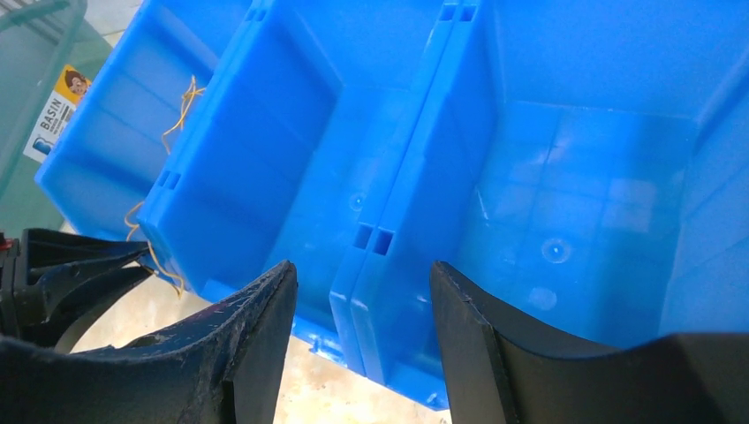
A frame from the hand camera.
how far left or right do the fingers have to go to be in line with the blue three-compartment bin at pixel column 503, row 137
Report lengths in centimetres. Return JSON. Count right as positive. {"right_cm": 10.2}
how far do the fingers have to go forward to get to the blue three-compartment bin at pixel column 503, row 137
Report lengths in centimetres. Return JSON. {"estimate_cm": 15.2}
